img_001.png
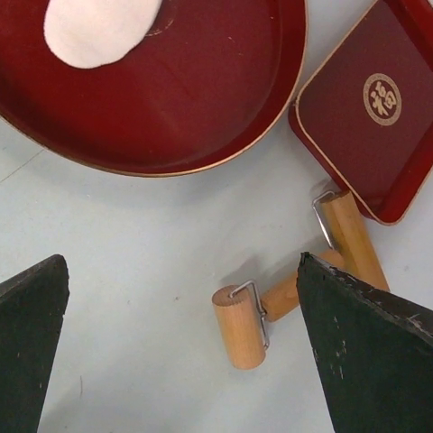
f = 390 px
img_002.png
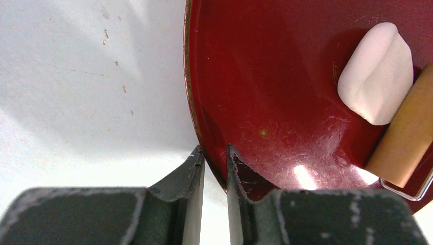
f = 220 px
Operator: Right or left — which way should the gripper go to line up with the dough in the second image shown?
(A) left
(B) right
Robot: (B)
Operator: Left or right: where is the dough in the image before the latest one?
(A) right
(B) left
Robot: (B)
